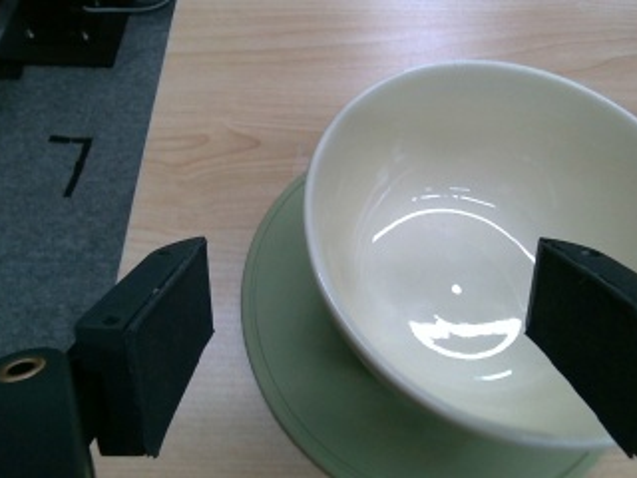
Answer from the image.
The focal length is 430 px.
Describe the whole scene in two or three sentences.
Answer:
An empty, shiny cream bowl rests on a round, flat green piece on a light wooden table. Dark gripper fingers come in from both sides of the view. To the left of the table is a grey floor with a black angled mark and a dark object near the top corner.
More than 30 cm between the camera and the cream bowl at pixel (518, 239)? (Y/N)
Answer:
N
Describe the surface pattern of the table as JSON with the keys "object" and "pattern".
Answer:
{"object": "table", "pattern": "light wood grain"}
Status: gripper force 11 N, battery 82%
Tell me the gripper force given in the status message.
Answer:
11 N
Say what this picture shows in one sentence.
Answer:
A glossy cream bowl sits on a round green plate or mat on a wooden table, with dark gripper fingers at the left and right edges.
